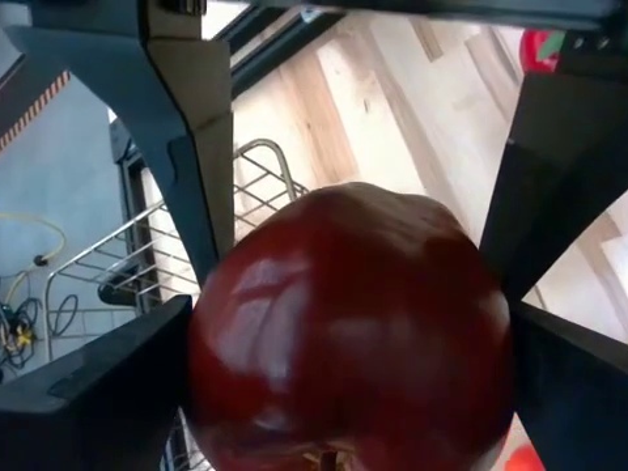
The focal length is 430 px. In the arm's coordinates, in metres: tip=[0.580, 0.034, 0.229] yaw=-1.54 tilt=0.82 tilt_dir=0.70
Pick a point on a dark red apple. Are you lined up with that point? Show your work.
Dark red apple: at (348, 326)
Spot straight below the gripper: (343, 313)
Offset right in the image ~ 0.020 m
Offset up in the image ~ -0.006 m
Image right, in the arm's axes = (cos(yaw), sin(yaw)) = (cos(-1.54), sin(-1.54)) = (0.031, -1.000)
Image up, in the arm's axes = (-sin(yaw), cos(yaw)) = (1.000, 0.031)
Move = offset right * image right + offset up * image up = 0.020 * (0.031, -1.000) + (-0.006) * (1.000, 0.031) = (-0.005, -0.020) m
New position = tip + move = (0.580, 0.034) + (-0.005, -0.020) = (0.575, 0.014) m
Distance to move = sqrt((-0.005)**2 + (-0.020)**2) = 0.021 m
Lined up (within 0.02 m)? 0.021 >= 0.02, so no
